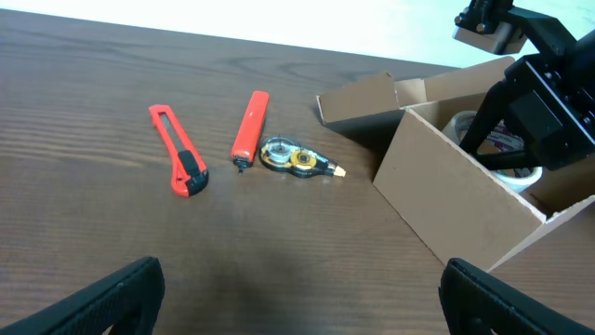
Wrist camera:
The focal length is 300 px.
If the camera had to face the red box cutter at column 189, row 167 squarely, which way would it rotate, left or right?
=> left
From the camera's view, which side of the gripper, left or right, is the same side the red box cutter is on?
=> left
